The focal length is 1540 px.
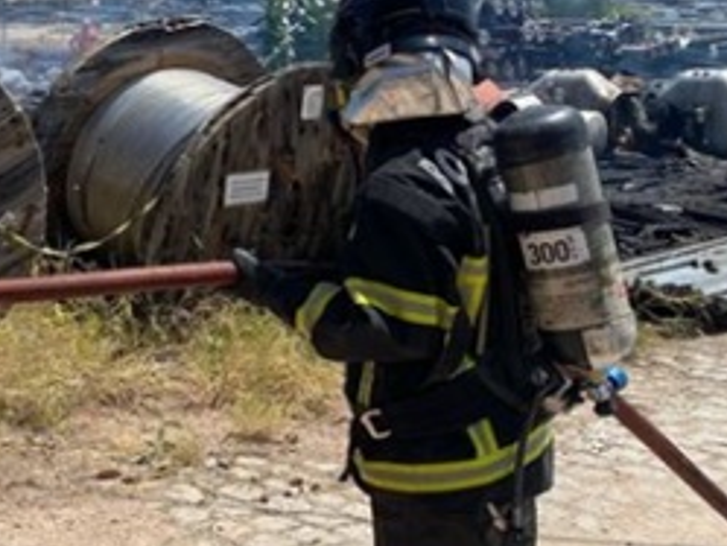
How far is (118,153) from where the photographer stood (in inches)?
311

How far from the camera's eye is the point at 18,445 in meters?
6.03

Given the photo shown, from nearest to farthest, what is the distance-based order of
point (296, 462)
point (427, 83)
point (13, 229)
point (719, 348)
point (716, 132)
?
point (427, 83)
point (296, 462)
point (13, 229)
point (719, 348)
point (716, 132)

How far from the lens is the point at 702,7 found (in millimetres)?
59381

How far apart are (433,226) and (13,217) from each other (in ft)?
15.8

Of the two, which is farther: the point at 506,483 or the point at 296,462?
the point at 296,462

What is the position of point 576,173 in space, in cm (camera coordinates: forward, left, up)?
(306, -41, 19)

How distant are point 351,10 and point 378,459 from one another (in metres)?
0.93

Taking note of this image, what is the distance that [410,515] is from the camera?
3.16 m

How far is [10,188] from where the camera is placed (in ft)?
24.2

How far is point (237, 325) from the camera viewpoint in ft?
24.7

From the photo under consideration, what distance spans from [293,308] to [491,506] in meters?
0.58

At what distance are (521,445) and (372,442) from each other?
0.31 m

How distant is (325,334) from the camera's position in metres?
2.93

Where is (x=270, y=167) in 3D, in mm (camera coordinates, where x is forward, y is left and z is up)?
(7891, 480, 538)

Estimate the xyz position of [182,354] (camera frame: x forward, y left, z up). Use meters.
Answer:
(7.38, 0.87, -0.39)

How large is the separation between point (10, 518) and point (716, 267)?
19.9ft

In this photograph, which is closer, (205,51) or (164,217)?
(164,217)

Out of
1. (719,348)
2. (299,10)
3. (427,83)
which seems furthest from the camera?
(299,10)

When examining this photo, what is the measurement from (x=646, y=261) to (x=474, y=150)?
7.45 m

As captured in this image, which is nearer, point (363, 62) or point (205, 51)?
point (363, 62)

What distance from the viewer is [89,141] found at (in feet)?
26.8

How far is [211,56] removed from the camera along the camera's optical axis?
8934mm
